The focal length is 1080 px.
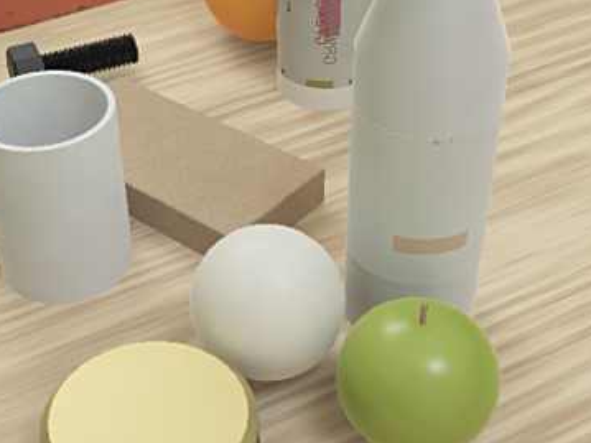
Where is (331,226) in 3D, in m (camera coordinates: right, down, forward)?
(0.018, 0.002, 0.559)

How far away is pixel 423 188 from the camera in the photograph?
433 mm

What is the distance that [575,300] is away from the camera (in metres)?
0.52

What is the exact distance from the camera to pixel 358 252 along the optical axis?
18.59 inches

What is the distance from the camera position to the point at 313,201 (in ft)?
1.85

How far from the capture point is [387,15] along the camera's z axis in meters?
0.40

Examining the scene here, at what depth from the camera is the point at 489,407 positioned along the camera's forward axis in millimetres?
420

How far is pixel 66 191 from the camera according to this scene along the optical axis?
473 mm

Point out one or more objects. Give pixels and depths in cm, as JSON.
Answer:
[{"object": "mug", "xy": [46, 188], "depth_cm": 46.9}, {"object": "bottle", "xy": [428, 83], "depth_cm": 40.3}, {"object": "box", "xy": [204, 172], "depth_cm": 55.7}]

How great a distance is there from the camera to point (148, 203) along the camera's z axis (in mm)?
546

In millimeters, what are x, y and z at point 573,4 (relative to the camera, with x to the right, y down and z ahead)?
(186, -146, 743)
